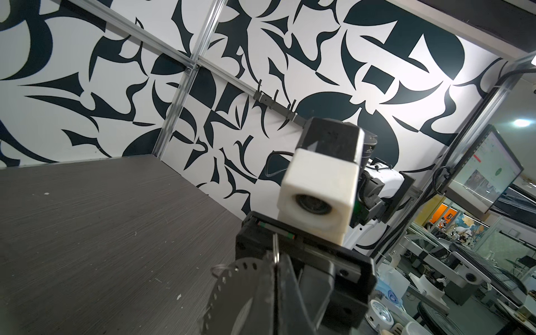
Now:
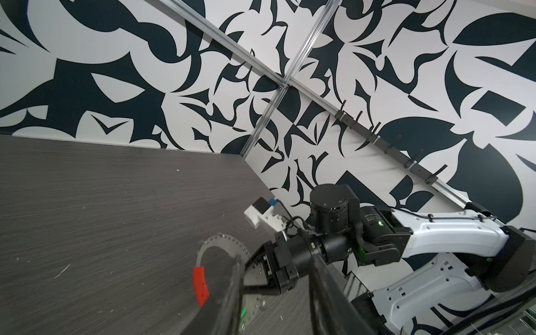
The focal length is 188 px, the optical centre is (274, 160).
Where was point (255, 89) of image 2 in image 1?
[154, 71]
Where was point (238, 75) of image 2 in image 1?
[123, 54]
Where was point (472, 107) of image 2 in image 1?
[362, 80]
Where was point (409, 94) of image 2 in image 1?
[316, 70]
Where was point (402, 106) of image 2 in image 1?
[311, 82]
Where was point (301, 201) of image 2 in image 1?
[234, 190]
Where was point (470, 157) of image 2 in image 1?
[365, 123]
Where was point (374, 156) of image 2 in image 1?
[295, 133]
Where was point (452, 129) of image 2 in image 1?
[351, 100]
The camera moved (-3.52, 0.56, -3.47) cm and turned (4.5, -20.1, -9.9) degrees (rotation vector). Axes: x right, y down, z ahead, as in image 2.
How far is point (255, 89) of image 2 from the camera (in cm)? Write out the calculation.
Match in image 1: (154, 71)
Lens distortion: small, but non-square pixels can throw off triangulation
Depth ~ 85.0 cm
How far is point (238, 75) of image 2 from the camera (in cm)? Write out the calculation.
Match in image 1: (123, 54)
Lens distortion: small, but non-square pixels can throw off triangulation
Depth ~ 74.6 cm
